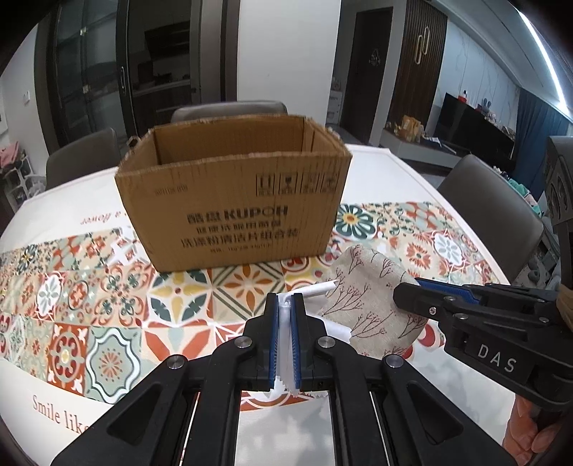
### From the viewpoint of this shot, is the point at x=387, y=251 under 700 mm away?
yes

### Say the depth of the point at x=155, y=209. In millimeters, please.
186

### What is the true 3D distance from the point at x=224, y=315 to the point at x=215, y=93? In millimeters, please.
1469

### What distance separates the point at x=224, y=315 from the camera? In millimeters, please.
233

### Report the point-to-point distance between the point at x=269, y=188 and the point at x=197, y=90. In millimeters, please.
1534

